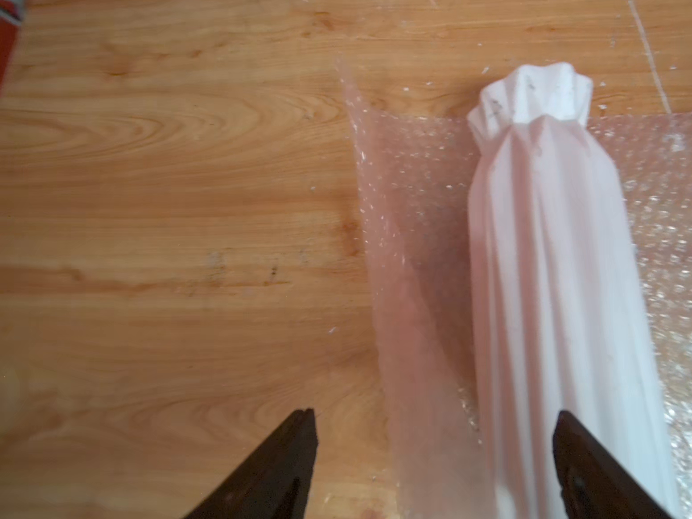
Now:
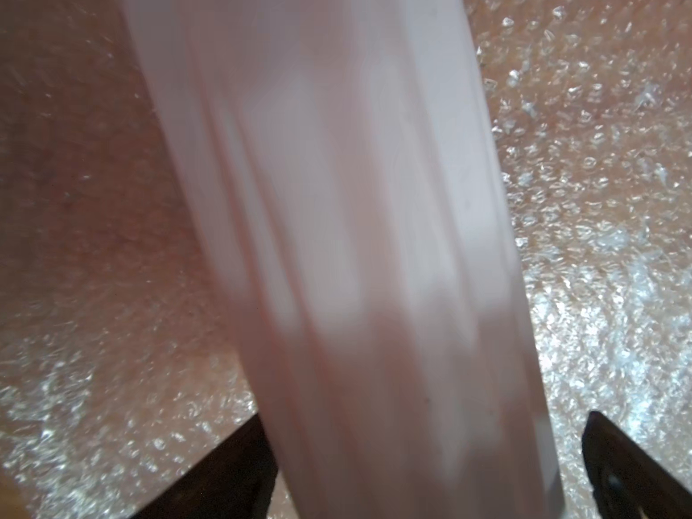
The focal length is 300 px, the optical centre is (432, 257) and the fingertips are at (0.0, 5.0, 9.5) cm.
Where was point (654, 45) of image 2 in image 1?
out of view
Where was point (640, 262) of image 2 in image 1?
out of view
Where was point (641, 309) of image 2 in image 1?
out of view
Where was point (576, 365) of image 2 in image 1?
[678, 455]
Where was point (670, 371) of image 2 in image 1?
out of view
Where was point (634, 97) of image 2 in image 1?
out of view
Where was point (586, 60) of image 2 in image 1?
[674, 226]
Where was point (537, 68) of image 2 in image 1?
[639, 225]
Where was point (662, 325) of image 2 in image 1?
out of view
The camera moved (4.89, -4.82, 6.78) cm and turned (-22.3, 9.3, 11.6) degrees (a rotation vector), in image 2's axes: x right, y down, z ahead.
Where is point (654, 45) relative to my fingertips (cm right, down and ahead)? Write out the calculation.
Same point in image 1: out of view, so can't triangulate
Depth ≈ 12.9 cm
Right of the camera ≈ 9.6 cm
Down from the camera ≈ -8.6 cm
Offset = (right, down, depth) - fingertips = (9.6, -8.6, 12.9) - (0.0, 5.0, 9.5) = (9.6, -13.6, 3.4) cm
Is that point where the fingertips would close? no
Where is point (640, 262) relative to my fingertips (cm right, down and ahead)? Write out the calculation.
Same point in image 1: out of view, so can't triangulate
Depth ≈ 14.5 cm
Right of the camera = (x - centre x) * depth / focal length = (640 - 432) * 14.5 / 300 = 10.1 cm
Down from the camera = (y - centre y) * depth / focal length = (262 - 257) * 14.5 / 300 = 0.2 cm
Offset = (right, down, depth) - fingertips = (10.1, 0.2, 14.5) - (0.0, 5.0, 9.5) = (10.1, -4.8, 5.0) cm
Is that point where the fingertips would close? no
